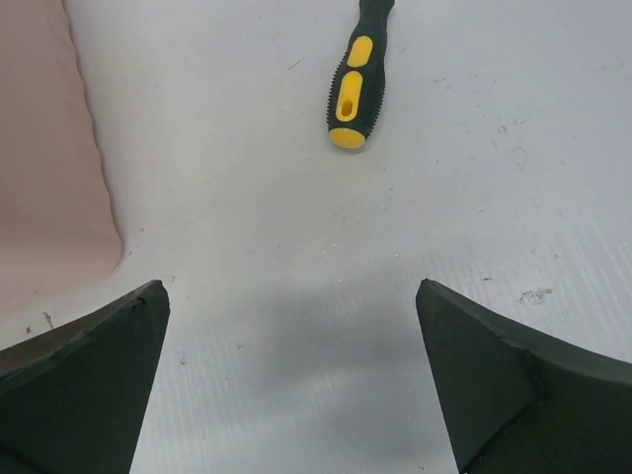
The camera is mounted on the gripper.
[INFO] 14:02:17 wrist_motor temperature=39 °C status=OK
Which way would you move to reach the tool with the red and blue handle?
Its handle is black and yellow, not red and blue.
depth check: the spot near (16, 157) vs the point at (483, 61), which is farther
The point at (483, 61)
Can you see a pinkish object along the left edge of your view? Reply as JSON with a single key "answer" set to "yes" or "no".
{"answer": "yes"}
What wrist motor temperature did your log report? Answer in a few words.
39 °C
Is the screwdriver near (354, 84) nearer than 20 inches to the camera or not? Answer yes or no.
Yes
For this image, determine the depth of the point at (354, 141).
Approximately 9.4 inches
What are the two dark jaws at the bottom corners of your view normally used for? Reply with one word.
Gripping
